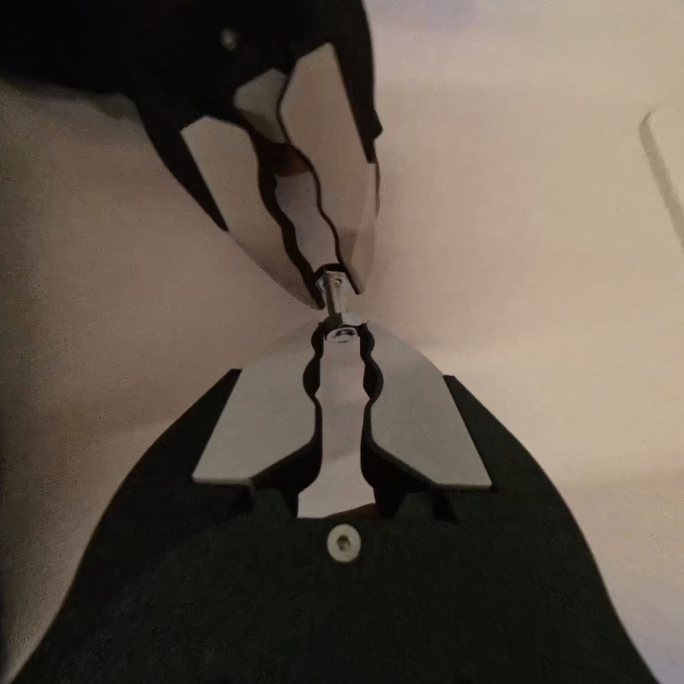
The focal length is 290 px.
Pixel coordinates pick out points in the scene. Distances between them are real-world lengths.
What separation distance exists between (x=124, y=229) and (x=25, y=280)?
62 millimetres

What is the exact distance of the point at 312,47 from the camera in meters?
0.106

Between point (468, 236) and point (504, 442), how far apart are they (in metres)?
0.210

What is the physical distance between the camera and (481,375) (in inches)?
8.44

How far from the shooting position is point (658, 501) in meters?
0.220

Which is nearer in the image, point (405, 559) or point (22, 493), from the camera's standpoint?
point (405, 559)

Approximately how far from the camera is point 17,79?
7.67 inches

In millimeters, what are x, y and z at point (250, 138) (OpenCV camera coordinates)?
(-38, -85, 119)

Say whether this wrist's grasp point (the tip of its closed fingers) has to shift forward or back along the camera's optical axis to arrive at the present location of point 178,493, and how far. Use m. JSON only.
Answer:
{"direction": "back", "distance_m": 0.084}

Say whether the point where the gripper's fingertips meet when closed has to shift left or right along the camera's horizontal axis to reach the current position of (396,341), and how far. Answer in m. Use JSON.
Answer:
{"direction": "right", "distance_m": 0.021}

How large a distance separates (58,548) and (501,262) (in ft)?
1.123

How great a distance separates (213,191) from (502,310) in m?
0.216

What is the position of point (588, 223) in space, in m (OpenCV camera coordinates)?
(0.227, -0.109, 0.265)

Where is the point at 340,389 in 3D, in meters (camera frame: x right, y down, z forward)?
(-0.001, 0.032, 0.193)

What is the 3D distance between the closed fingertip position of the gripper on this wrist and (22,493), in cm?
19.3

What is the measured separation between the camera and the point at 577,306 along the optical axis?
0.244 meters

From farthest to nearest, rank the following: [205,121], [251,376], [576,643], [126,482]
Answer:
1. [205,121]
2. [251,376]
3. [126,482]
4. [576,643]

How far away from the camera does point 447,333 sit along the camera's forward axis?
21.6cm

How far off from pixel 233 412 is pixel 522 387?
0.219 metres

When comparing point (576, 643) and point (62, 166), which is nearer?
point (576, 643)

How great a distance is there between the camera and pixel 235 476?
0.062 metres

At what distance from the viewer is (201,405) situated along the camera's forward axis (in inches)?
3.13

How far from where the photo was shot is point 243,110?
12.7 centimetres

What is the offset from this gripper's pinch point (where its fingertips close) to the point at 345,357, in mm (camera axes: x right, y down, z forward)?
(3, 21, 55)

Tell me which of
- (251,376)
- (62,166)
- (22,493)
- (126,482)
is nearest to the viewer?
(126,482)

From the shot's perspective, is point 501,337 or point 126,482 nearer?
point 126,482

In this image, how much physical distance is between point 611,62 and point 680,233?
0.686ft
